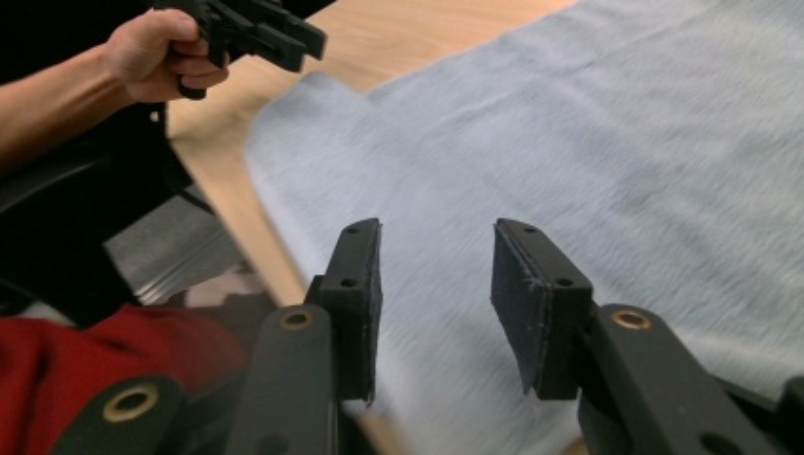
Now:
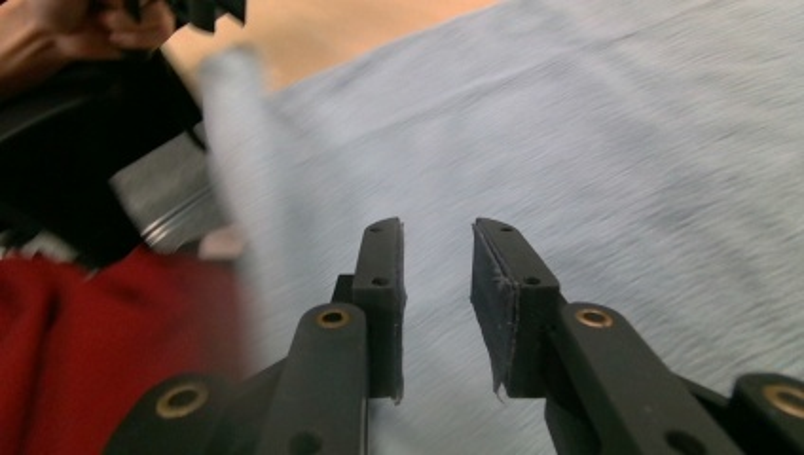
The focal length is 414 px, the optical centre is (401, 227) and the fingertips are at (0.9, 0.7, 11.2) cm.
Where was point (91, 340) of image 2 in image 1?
[81, 388]
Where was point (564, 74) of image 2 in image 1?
[537, 97]
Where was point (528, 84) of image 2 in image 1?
[507, 108]
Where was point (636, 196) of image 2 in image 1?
[602, 189]
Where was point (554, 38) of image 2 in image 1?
[528, 69]
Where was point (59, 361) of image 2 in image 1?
[49, 410]
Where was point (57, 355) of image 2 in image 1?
[48, 405]
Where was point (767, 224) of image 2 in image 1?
[707, 204]
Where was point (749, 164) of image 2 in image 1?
[691, 157]
